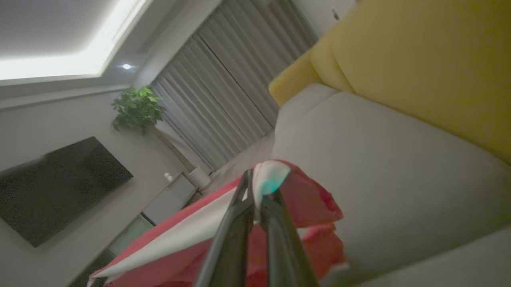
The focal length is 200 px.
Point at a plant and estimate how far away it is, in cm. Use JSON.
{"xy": [137, 108], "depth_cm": 296.5}
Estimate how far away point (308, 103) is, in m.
1.567
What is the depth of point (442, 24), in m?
0.308
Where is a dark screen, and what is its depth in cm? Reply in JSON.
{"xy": [60, 187], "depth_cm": 189.2}
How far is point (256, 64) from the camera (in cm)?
327.1
